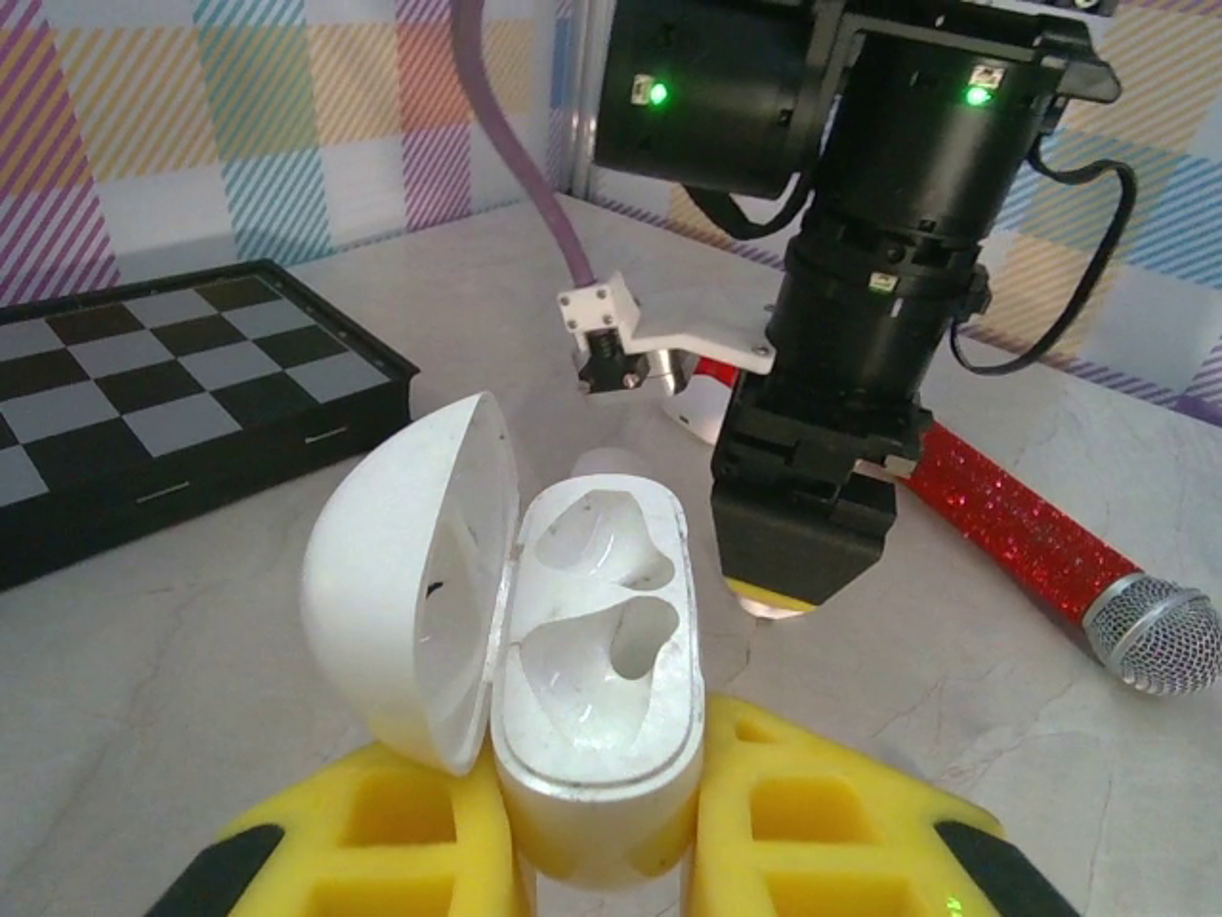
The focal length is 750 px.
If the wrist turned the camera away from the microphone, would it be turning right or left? left
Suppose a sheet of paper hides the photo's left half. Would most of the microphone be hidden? no
